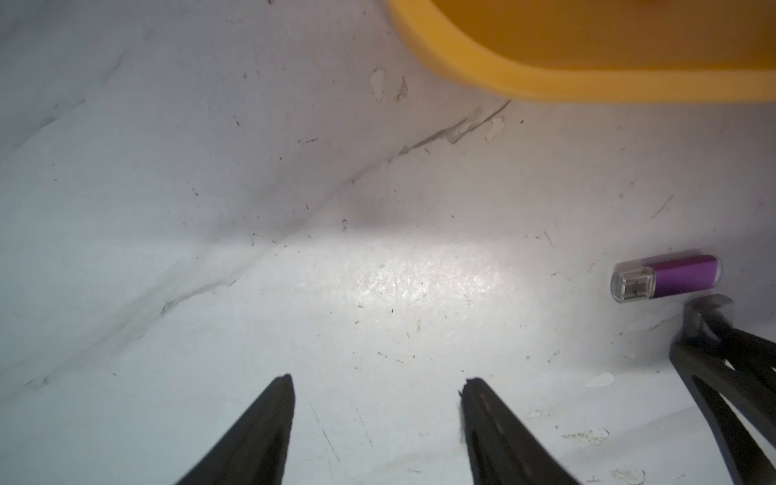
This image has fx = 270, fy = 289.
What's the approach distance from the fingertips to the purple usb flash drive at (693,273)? 5.4 cm
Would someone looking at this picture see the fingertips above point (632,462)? yes
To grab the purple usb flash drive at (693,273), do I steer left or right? right
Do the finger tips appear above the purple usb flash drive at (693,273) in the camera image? no
